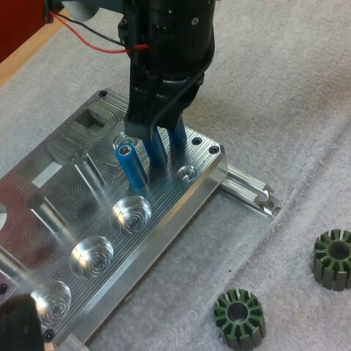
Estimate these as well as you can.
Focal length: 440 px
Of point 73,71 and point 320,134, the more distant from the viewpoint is point 73,71.
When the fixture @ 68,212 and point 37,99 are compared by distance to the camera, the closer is the fixture @ 68,212.
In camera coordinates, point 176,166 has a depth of 425 millimeters.
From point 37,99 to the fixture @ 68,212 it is 249 millimeters.
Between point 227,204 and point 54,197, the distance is 172 millimeters.
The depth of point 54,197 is 436 millimeters.
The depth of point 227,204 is 453 millimeters.
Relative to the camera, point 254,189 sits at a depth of 435 millimeters.
